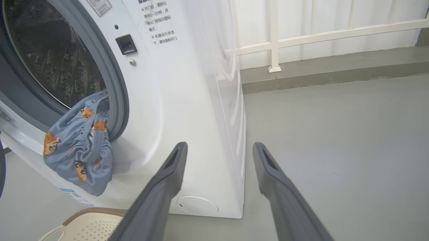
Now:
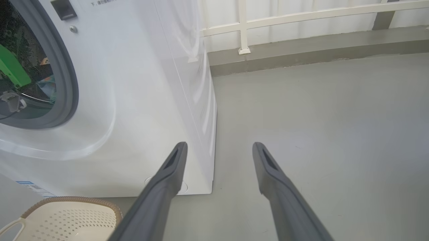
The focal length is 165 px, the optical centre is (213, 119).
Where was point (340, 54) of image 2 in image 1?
[380, 72]
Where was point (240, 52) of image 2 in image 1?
[270, 70]
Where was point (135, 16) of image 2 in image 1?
[192, 54]
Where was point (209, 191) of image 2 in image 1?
[240, 216]
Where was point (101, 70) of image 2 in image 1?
[152, 97]
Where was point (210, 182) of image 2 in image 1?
[241, 206]
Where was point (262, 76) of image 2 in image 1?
[293, 95]
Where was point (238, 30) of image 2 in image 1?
[269, 50]
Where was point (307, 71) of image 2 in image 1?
[343, 90]
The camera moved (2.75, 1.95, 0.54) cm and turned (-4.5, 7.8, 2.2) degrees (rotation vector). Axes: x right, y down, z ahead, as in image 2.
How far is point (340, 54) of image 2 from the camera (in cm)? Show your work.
In image 1: (380, 72)
Lens distortion: too large to triangulate
Estimated depth: about 81.1 cm
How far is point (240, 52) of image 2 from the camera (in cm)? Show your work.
In image 1: (270, 70)
Lens distortion: small
Corrected for the turn = (270, 70) rotated by (4.5, -7.8, -2.2) degrees = (245, 56)
Disparity in x = 245 - 240 = 5 px, too small to triangulate
Estimated depth: about 90.9 cm
